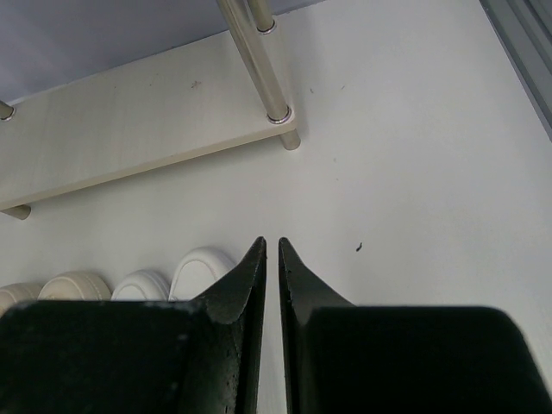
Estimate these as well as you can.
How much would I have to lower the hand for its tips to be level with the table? 24.3 cm
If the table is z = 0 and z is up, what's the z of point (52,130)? 6.1 cm
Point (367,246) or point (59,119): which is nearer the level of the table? point (367,246)
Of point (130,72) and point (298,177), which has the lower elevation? point (298,177)
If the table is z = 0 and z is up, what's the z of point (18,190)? 6.2 cm
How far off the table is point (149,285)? 3.7 cm
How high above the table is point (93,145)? 6.2 cm
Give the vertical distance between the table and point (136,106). 6.2 cm
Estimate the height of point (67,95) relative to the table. 6.1 cm
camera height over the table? 38.1 cm
